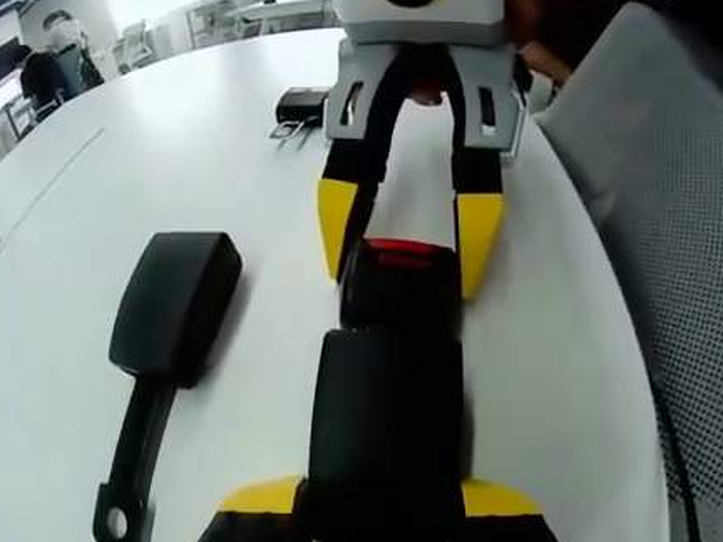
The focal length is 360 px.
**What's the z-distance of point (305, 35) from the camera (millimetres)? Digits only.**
604

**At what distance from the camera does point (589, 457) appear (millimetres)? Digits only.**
118

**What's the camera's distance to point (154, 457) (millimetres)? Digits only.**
124

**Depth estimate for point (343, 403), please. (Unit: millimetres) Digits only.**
104

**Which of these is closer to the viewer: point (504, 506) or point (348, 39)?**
point (504, 506)

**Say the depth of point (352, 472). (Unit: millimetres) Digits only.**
92

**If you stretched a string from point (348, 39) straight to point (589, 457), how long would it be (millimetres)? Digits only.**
241

